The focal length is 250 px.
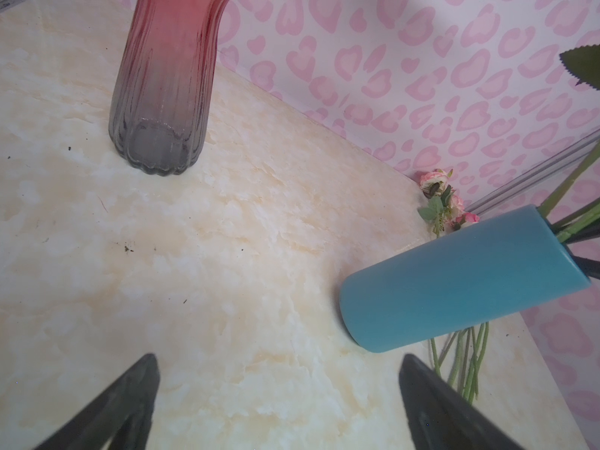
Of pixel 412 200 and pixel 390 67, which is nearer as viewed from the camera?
pixel 390 67

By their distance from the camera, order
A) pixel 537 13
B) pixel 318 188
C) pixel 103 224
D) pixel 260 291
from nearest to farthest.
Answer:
pixel 103 224 < pixel 260 291 < pixel 318 188 < pixel 537 13

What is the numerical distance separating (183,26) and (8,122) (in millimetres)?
207

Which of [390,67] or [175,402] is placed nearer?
[175,402]

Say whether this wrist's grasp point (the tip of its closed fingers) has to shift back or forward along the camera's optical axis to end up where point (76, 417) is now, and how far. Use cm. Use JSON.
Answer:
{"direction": "back", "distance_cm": 3.4}

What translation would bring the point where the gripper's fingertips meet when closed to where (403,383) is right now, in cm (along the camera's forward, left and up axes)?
(0.3, -4.8, -0.4)

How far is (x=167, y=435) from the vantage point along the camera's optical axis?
186mm

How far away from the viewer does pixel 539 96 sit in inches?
25.11

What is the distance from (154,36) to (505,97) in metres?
0.747

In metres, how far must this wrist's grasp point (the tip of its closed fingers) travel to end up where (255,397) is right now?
0.178

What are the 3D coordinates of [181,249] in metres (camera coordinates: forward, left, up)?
(0.263, 0.130, -0.025)

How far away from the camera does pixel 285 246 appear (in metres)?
0.352

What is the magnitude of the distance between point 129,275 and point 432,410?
0.806 ft

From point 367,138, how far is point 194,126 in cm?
52.5

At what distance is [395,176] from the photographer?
2.299ft

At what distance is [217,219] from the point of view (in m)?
0.309

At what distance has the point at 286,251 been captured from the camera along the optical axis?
0.348 m

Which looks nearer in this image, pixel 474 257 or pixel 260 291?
pixel 474 257

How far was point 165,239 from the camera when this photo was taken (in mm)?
259

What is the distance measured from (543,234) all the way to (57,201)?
1.360 feet

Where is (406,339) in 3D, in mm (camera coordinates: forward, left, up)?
(294, -117, -119)

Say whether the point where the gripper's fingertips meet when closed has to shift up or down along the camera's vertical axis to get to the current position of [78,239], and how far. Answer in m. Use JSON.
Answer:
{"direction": "up", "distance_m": 0.039}

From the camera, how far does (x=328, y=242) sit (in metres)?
0.409

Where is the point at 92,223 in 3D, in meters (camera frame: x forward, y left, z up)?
(0.225, 0.200, 0.002)

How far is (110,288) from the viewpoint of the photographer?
209mm

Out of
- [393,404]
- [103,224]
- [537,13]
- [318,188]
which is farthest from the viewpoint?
[537,13]

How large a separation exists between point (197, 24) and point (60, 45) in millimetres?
266
